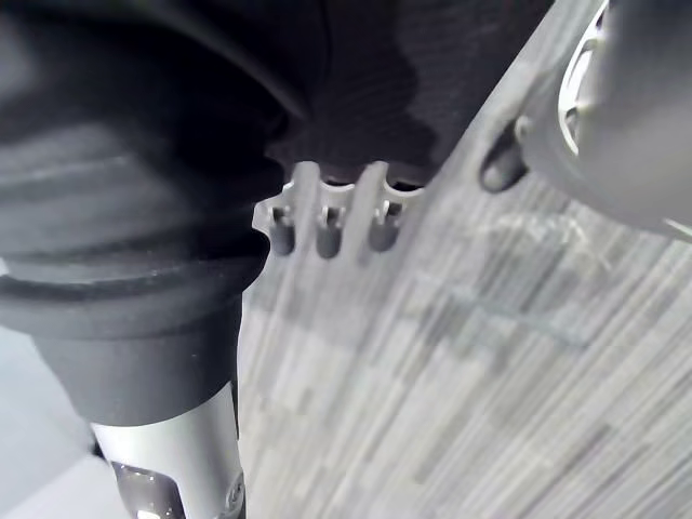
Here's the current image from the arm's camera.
A string stretched from the spot at (370, 270) to the spot at (410, 278) would measure 8.6 cm.
The direct distance between the spot at (273, 296) and the spot at (548, 224) works out to 59.7 cm.
The depth of the spot at (548, 224) is 56.6 cm.
